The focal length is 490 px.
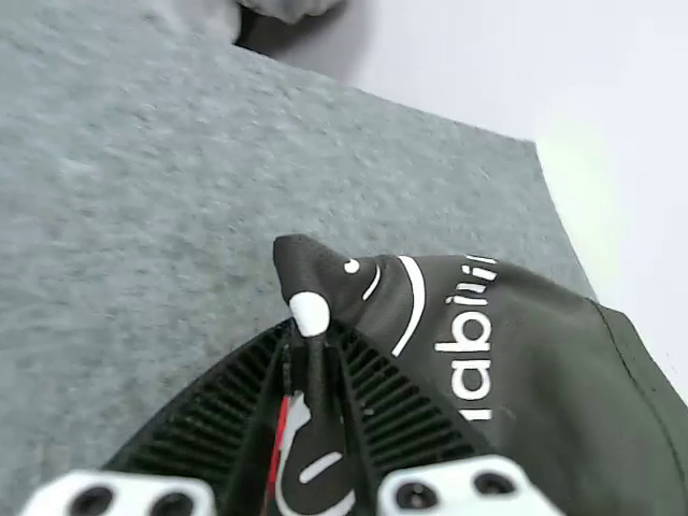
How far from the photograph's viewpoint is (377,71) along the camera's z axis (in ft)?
2.113

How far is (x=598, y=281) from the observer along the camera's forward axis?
451mm

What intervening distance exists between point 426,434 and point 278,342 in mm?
46

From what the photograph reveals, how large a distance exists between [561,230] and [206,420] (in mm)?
434

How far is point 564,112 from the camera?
1.548 ft

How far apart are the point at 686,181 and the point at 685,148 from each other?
0.027 metres

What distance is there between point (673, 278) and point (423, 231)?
9.27 inches

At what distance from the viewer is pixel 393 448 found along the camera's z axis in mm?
84

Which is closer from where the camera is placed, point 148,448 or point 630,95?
point 148,448

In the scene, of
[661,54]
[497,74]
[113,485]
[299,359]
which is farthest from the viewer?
[497,74]

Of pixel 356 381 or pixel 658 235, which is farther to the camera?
pixel 658 235

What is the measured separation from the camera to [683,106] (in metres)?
0.402

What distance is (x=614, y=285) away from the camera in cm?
44.2

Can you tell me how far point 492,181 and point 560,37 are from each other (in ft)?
0.564

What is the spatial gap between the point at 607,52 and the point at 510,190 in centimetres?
15.6

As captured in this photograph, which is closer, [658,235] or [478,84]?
[658,235]

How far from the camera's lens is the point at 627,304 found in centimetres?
43.5

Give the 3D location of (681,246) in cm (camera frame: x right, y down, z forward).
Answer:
(29.0, -0.4, 40.7)

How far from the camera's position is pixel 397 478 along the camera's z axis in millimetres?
73

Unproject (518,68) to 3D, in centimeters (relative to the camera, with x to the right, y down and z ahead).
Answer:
(19.1, -18.8, 50.4)

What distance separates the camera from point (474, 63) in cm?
54.0

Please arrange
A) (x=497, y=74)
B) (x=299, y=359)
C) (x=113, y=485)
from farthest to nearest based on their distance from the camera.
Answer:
(x=497, y=74) → (x=299, y=359) → (x=113, y=485)

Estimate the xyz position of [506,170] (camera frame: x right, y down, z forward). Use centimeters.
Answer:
(16.0, -7.4, 44.8)
